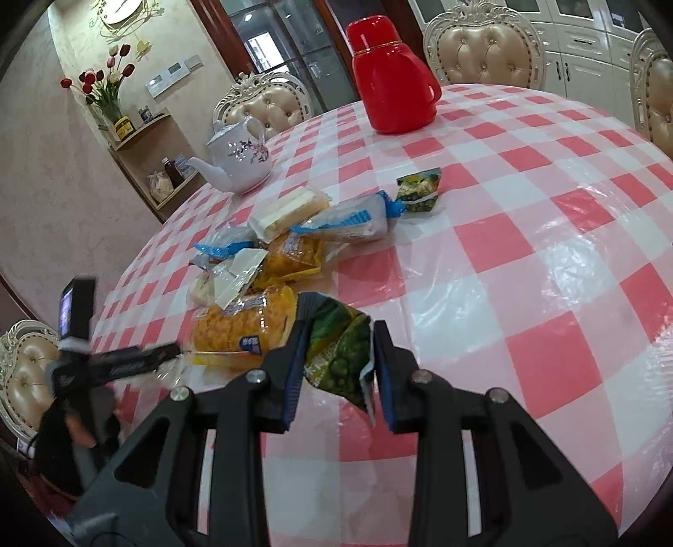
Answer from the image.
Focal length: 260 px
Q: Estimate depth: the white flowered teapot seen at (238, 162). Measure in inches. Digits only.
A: 18
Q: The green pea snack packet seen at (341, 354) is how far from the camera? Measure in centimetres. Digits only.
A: 10
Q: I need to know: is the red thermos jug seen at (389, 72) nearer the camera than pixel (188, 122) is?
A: yes
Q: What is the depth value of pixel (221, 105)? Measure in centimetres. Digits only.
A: 108
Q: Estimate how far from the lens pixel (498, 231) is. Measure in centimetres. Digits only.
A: 19
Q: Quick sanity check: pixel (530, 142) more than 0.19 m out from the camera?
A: yes
